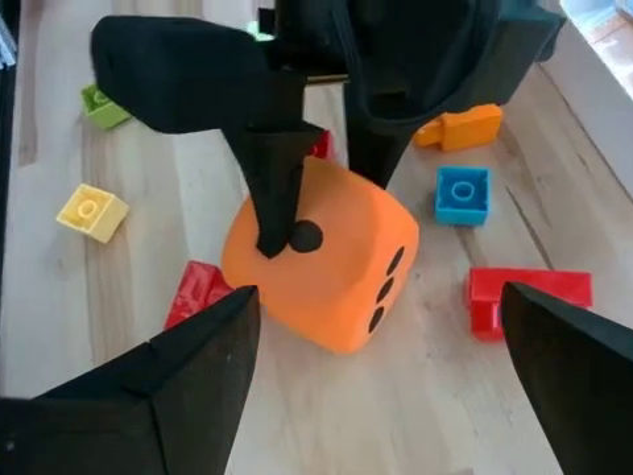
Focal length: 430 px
How far does the camera sit from the yellow block at pixel (90, 209)?
[A] 58.3 cm
[B] 32.0 cm
=> [B] 32.0 cm
Checking: how far is the surface at (247, 416) from my camera right now?
[A] 25.6 cm
[B] 115.7 cm
[C] 54.4 cm
[D] 246.1 cm
=> [A] 25.6 cm
From this vantage point, how far off is the surface at (363, 428)?
[A] 38.4 cm
[B] 24.0 cm
[C] 9.4 cm
[D] 15.0 cm
=> [B] 24.0 cm
